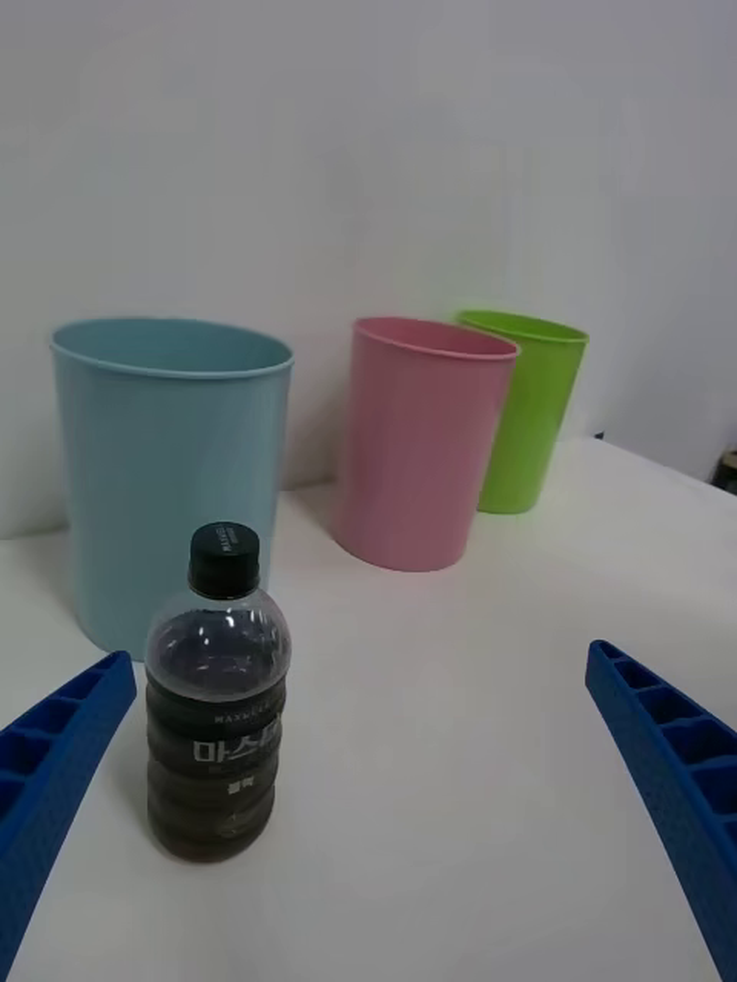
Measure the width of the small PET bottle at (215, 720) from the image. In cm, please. About 6 cm.
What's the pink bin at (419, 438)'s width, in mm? About 143 mm.
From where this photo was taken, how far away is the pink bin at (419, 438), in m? About 0.54 m.
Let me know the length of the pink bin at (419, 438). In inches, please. About 11 in.
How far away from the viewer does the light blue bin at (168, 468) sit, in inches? About 15 in.
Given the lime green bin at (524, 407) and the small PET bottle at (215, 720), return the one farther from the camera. The lime green bin.
